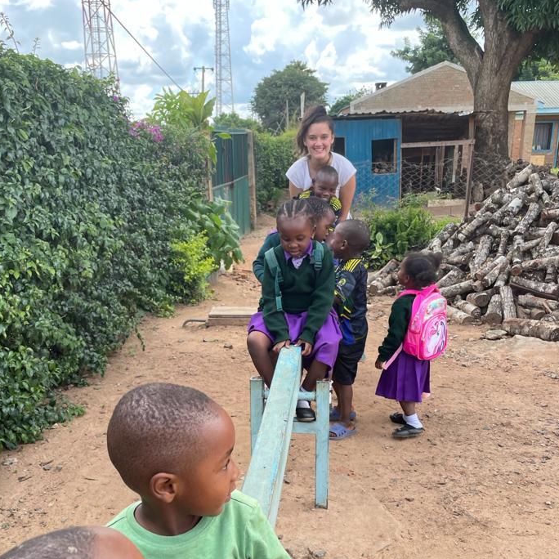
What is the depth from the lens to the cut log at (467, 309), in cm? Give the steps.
Opposite edges: (454, 302), (480, 316)
Physical size parallel to the image plane ≈ 38.2 cm
Apparent size = sqrt((480 - 454)^2 + (316 - 302)^2) = 30 px
Focal length ≈ 590 px
Depth = focal length * physical size / apparent size = 590 * 38.2 / 30 = 751.3 cm
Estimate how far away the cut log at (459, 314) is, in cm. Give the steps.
Opposite edges: (447, 310), (475, 323)
Physical size parallel to the image plane ≈ 39.6 cm
Apparent size = sqrt((475 - 447)^2 + (323 - 310)^2) = 31 px
Depth = focal length * physical size / apparent size = 590 * 39.6 / 31 = 753.7 cm
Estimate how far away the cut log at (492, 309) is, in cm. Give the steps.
Opposite edges: (495, 293), (496, 324)
Physical size parallel to the image plane ≈ 38.1 cm
Apparent size = sqrt((496 - 495)^2 + (324 - 293)^2) = 31 px
Depth = focal length * physical size / apparent size = 590 * 38.1 / 31 = 725.1 cm
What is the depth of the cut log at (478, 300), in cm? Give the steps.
Opposite edges: (466, 300), (493, 294)
Physical size parallel to the image plane ≈ 36.0 cm
Apparent size = sqrt((493 - 466)^2 + (300 - 294)^2) = 28 px
Depth = focal length * physical size / apparent size = 590 * 36.0 / 28 = 758.6 cm
